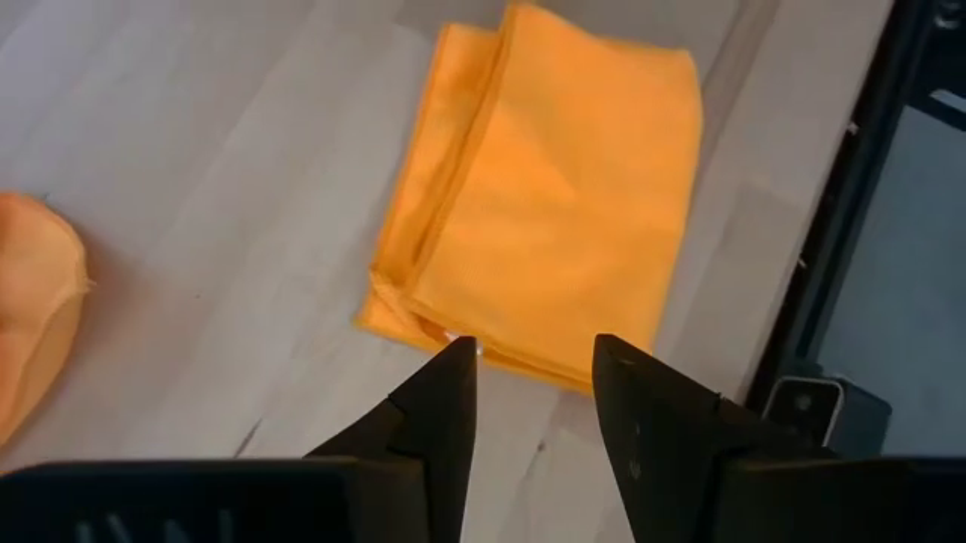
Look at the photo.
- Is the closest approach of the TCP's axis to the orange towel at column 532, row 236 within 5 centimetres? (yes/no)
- Yes
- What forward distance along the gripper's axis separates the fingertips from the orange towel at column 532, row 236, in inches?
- 6.7 inches
